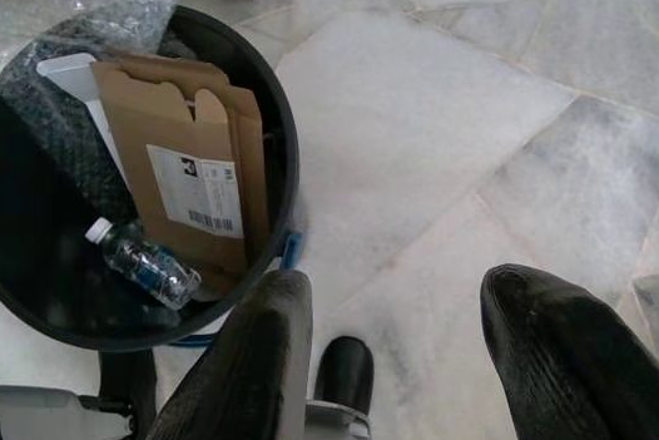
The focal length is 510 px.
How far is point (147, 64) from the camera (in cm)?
41.8
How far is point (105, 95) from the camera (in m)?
0.441
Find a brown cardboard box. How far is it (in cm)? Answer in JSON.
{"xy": [177, 154], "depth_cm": 47.5}
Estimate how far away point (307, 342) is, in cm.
8.5
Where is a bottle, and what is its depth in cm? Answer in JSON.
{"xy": [143, 261], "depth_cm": 54.0}
